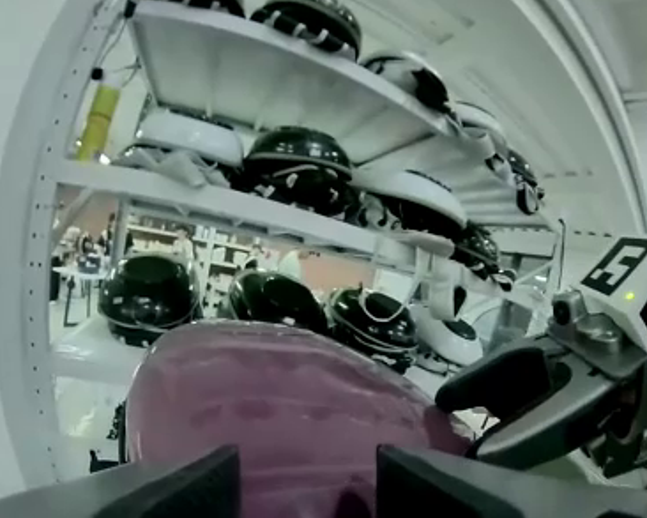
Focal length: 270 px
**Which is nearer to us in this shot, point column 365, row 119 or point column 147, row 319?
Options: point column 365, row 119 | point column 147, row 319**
point column 147, row 319

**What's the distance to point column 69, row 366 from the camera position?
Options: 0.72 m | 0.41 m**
0.41 m

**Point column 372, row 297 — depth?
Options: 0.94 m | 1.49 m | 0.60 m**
0.94 m

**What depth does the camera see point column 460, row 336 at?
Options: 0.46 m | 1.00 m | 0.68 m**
1.00 m

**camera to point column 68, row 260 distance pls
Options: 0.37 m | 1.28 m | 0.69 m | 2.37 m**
2.37 m

